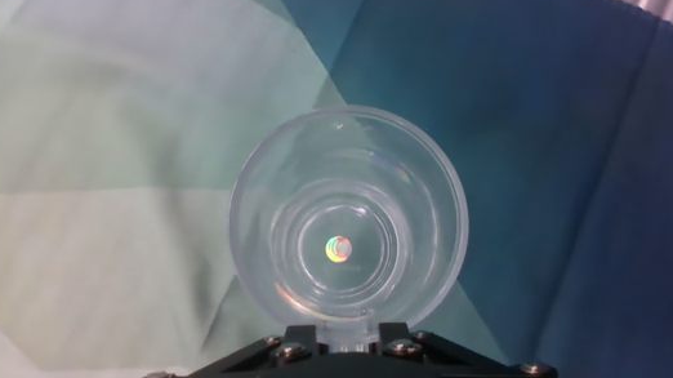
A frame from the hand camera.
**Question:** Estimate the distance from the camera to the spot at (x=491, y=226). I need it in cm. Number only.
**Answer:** 40.0

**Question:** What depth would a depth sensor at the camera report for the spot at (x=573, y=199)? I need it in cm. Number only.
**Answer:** 40.4

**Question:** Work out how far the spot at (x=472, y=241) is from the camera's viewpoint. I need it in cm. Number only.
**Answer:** 39.9

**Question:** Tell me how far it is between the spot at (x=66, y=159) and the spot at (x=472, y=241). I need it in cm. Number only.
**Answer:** 27.8

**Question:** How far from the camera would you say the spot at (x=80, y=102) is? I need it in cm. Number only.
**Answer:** 39.9

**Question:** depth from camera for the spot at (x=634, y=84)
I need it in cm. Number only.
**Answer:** 41.5

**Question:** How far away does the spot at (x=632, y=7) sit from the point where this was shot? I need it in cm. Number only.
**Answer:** 42.3

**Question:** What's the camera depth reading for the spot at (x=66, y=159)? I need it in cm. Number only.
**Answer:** 39.4

